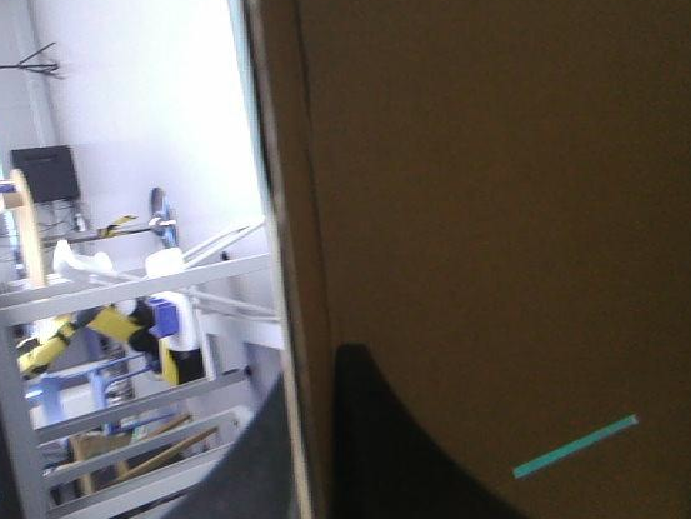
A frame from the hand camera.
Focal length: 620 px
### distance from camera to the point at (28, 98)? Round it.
Around 428 cm.

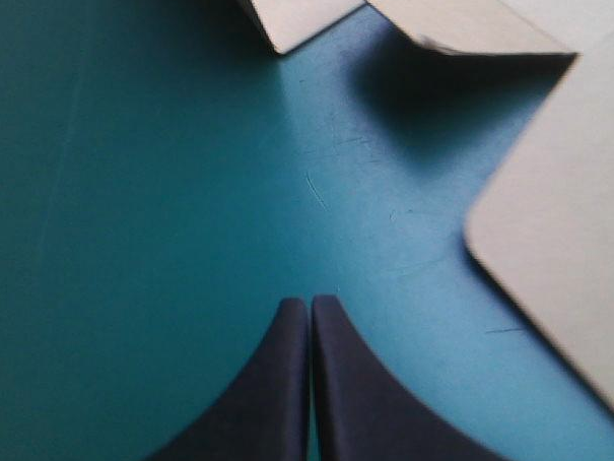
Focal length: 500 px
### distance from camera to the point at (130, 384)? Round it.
Around 21 cm.

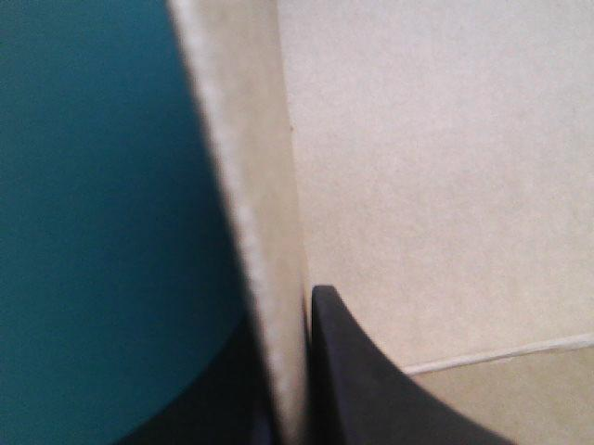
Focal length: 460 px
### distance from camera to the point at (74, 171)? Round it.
Around 19 cm.

